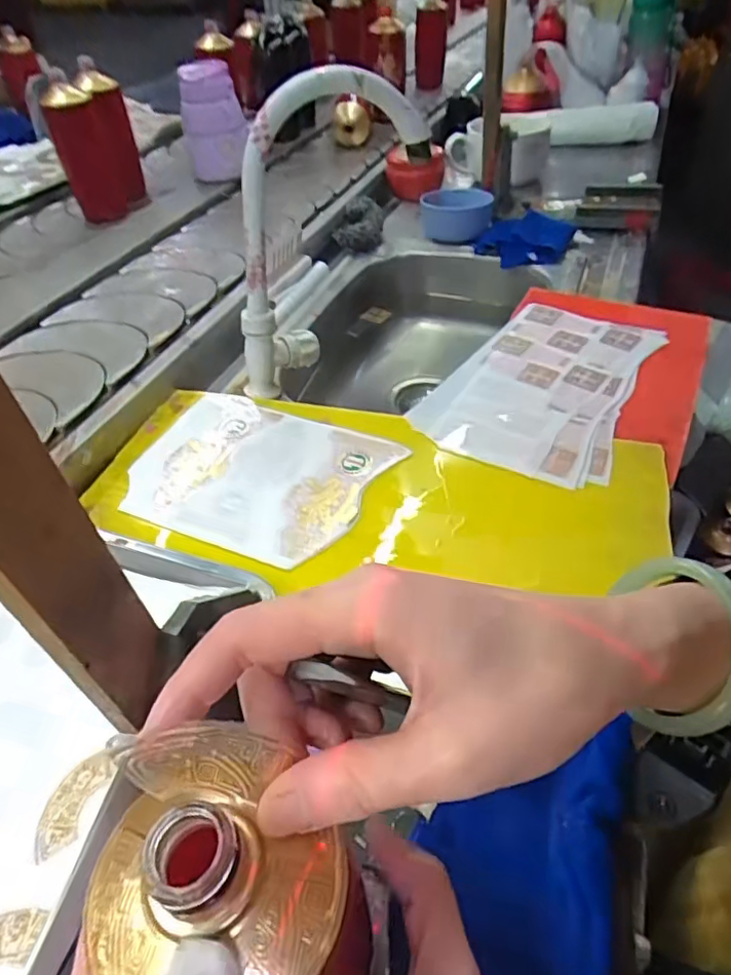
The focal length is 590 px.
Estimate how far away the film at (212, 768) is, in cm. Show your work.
Edges: (111, 754), (295, 761)
True size ≈ 5.5 cm
Size in the image = sqrt((295 - 111)^2 + (761 - 754)^2) = 184 px
Distance = focal length * true size / size in the image = 590 * 5.5 / 184 = 17.6 cm
